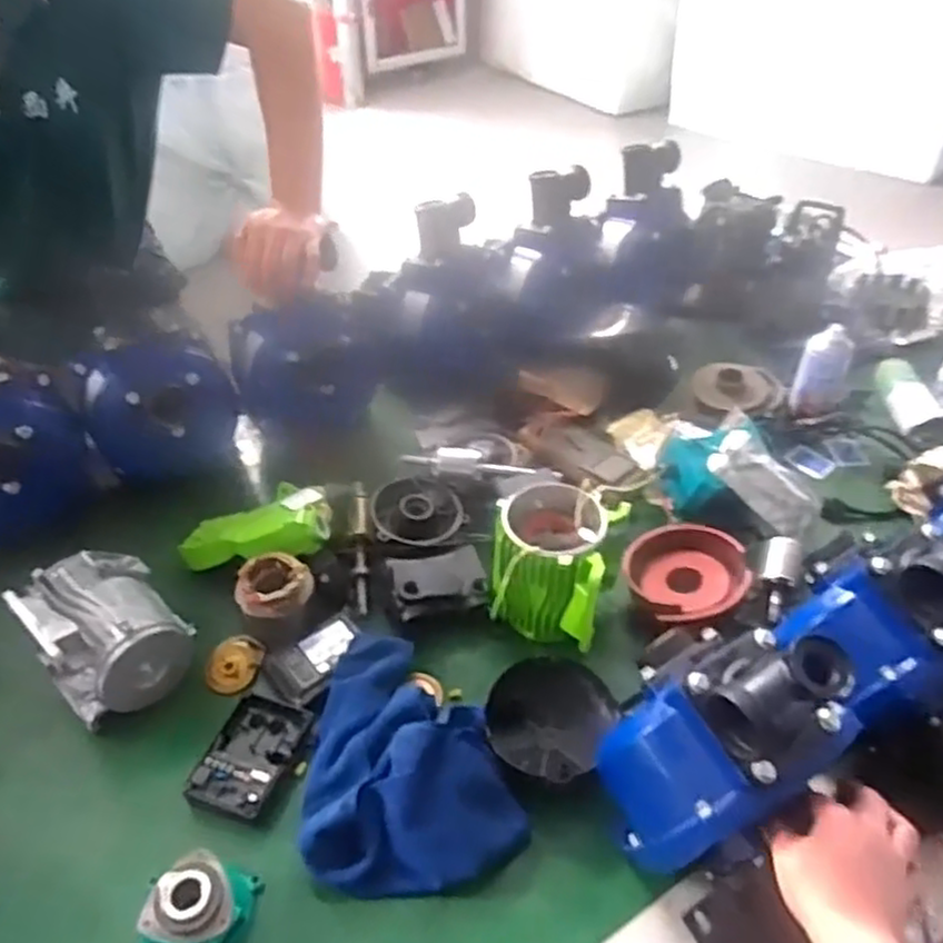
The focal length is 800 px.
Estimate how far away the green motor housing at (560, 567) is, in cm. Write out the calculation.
Endpoints: (561, 482), (532, 641)
Physical size ≈ 19.2 cm
Size in pixels = √((561 - 532)² + (641 - 482)²) = 162 px
Depth = focal length × physical size / size in pixels = 800 × 19.2 / 162 = 94.8 cm
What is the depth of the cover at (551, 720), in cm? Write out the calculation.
Endpoints: (484, 713), (619, 713)
Physical size ≈ 14.8 cm
Size in pixels = 619 - 484 = 135 px
Depth = focal length × physical size / size in pixels = 800 × 14.8 / 135 = 87.7 cm
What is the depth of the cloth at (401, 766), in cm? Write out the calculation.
Endpoints: (396, 636), (396, 897)
Physical size ≈ 27.3 cm
Size in pixels = 897 - 636 = 261 px
Depth = focal length × physical size / size in pixels = 800 × 27.3 / 261 = 83.7 cm
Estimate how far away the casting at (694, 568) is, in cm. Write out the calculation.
Endpoints: (622, 573), (753, 573)
Physical size ≈ 16.5 cm
Size in pixels = 753 - 622 = 131 px
Depth = focal length × physical size / size in pixels = 800 × 16.5 / 131 = 100.8 cm
